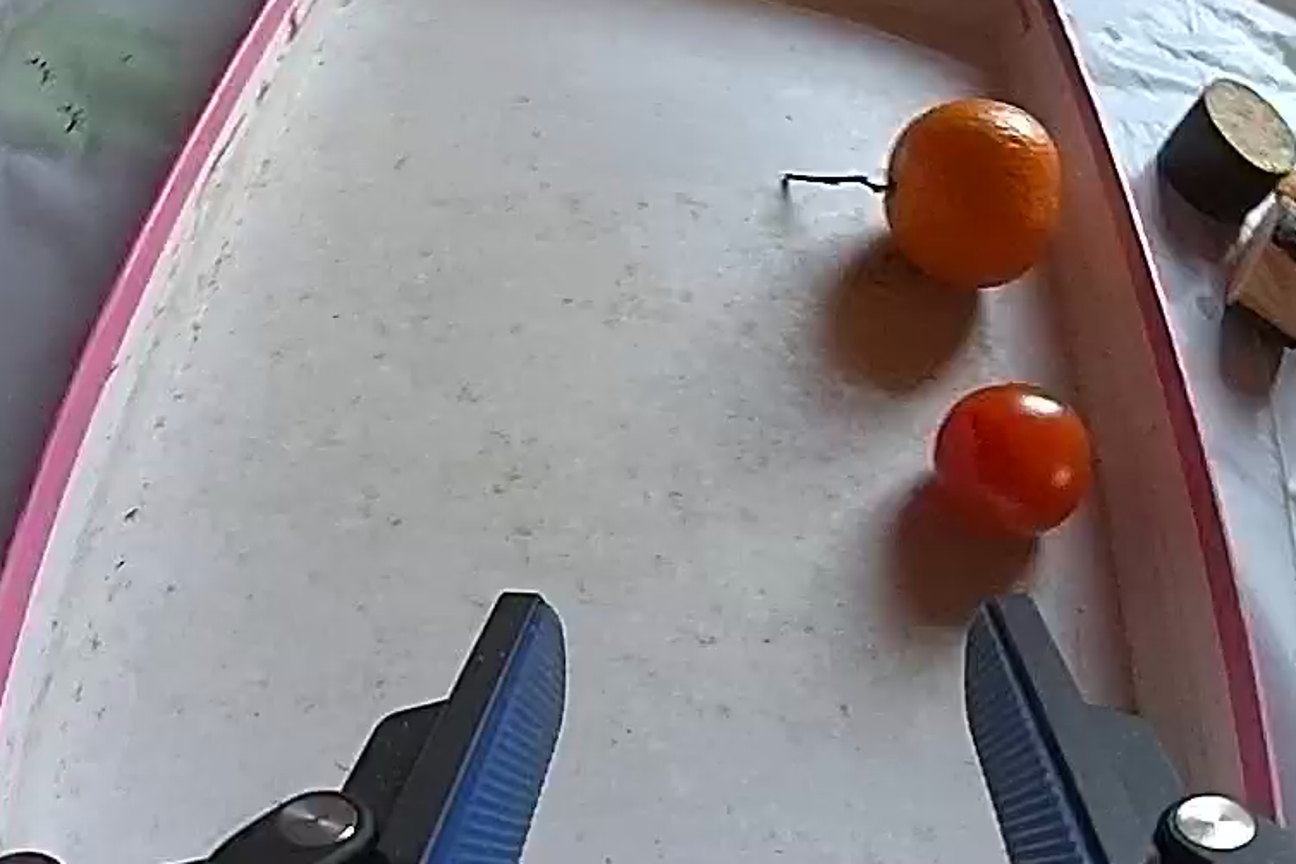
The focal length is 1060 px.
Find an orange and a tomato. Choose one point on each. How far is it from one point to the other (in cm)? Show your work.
Orange: at (972, 203), depth ≈ 20.8 cm
Tomato: at (1009, 452), depth ≈ 18.0 cm
Difference across the image ≈ 4.7 cm
Depth difference = 20.8 - 18.0 = 2.8 cm
Total distance = sqrt(difference across the image^2 + depth difference^2) = sqrt(4.7^2 + 2.8^2) = 5.5 cm
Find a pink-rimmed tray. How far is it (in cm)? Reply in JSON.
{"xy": [475, 296], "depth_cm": 19.5}
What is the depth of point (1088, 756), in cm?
8.6
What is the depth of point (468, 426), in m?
0.178
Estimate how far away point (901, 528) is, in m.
0.190
